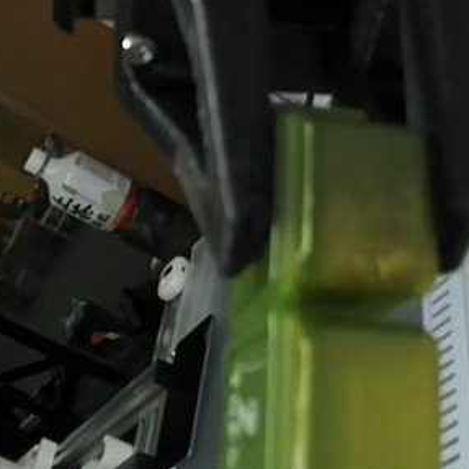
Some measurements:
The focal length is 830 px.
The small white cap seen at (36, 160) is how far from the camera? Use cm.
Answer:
96.1
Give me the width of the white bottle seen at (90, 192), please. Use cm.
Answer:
7.1
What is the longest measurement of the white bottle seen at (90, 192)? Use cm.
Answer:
13.8
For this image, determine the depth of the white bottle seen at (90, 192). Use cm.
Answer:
97.0
